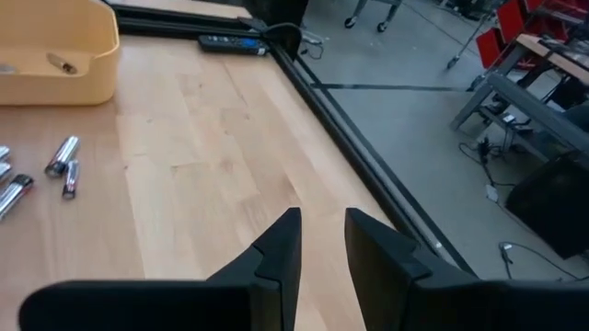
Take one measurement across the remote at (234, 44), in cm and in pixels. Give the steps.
True span ≈ 13.7 cm
Endpoints: (198, 42), (268, 47)
Apparent span = √((268 - 198)² + (47 - 42)²) = 70 px
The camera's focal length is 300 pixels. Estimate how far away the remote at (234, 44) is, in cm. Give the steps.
Depth = focal length × true span / apparent span = 300 × 13.7 / 70 = 58.7 cm
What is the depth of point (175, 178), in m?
0.342
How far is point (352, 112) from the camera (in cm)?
225.4
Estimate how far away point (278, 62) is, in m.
0.599
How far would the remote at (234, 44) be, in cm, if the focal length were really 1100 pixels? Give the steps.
Depth = focal length × true span / apparent span = 1100 × 13.7 / 70 = 215.3 cm
